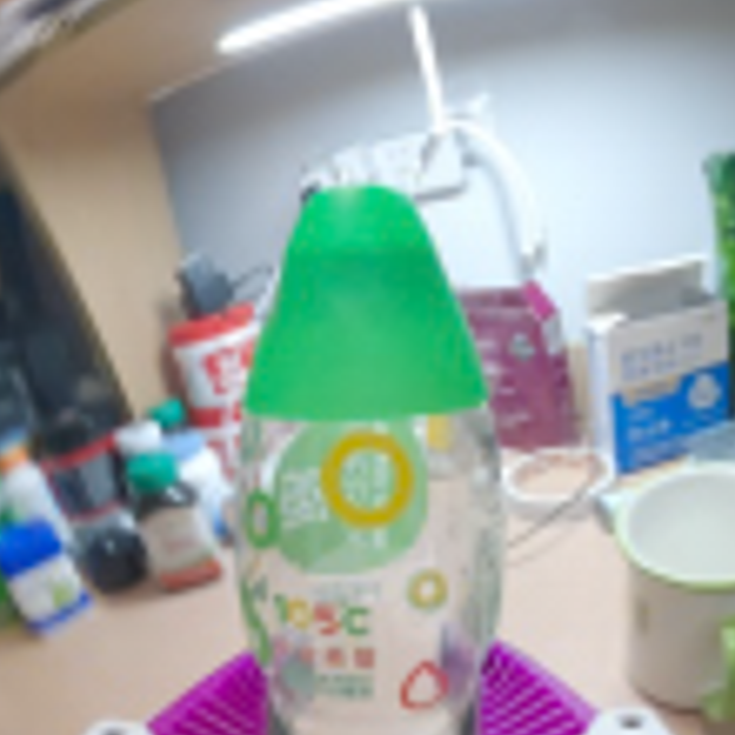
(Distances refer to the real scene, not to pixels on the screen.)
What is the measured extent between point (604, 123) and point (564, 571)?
508 millimetres

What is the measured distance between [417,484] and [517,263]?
626 millimetres

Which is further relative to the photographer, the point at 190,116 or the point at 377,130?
the point at 190,116

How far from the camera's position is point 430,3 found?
611mm

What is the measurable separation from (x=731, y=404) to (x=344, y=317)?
0.49 meters

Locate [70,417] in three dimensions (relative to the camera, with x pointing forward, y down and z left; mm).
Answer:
(533, 46, 299)

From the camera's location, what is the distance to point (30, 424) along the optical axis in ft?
1.96

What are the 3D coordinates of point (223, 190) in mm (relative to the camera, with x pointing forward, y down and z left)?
(763, -245, 197)

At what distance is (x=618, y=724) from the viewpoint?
0.281ft

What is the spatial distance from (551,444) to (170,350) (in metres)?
0.42

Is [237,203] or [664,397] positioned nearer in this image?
[664,397]

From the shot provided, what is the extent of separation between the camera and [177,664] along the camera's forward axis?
343 mm

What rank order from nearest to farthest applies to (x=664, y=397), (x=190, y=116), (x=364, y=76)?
1. (x=664, y=397)
2. (x=364, y=76)
3. (x=190, y=116)

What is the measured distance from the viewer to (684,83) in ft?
1.81

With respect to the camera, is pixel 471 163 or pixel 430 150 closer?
pixel 430 150

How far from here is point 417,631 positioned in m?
0.09

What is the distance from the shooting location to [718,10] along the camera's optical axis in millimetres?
501

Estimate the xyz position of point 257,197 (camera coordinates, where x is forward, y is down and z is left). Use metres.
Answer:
(0.753, -0.230, 0.147)

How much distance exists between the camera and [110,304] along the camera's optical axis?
0.56 metres

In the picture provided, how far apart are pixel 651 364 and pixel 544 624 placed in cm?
23.0

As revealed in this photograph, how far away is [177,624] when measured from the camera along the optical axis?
392 millimetres

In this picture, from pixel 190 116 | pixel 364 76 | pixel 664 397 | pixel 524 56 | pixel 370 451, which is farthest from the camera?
pixel 190 116

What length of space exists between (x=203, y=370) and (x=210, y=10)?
350 millimetres
